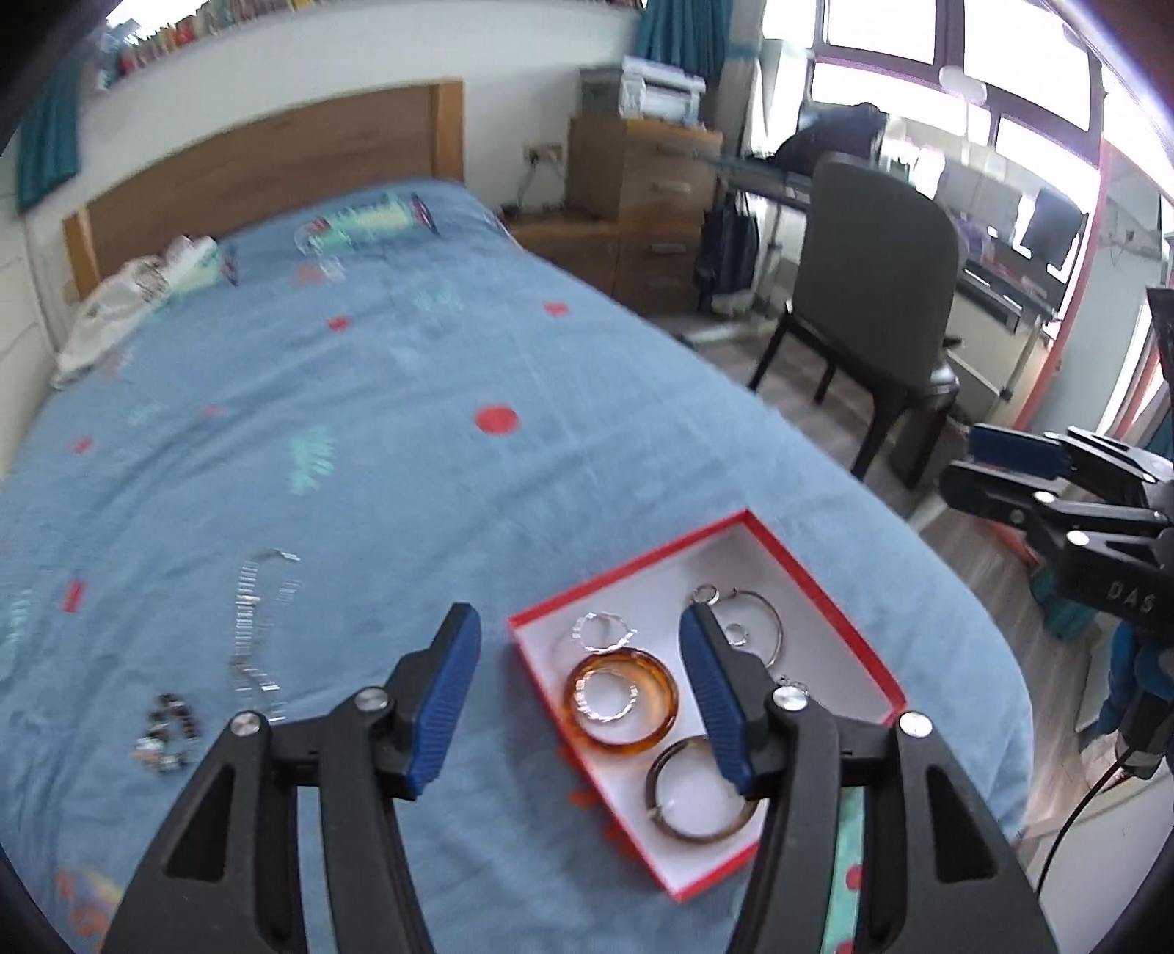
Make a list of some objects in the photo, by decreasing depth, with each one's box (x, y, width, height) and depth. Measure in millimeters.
- wooden drawer cabinet: [614, 232, 86, 83], 1650 mm
- wooden drawer cabinet: [515, 228, 105, 67], 1489 mm
- dark blue bag: [695, 192, 64, 107], 1437 mm
- wooden drawer cabinet: [566, 114, 155, 112], 1320 mm
- grey chair: [748, 156, 217, 330], 681 mm
- white box with red rim: [508, 511, 397, 391], 291 mm
- amber bracelet: [563, 648, 116, 107], 282 mm
- silver chain bracelet: [230, 549, 70, 173], 237 mm
- dark bangle: [645, 735, 113, 110], 218 mm

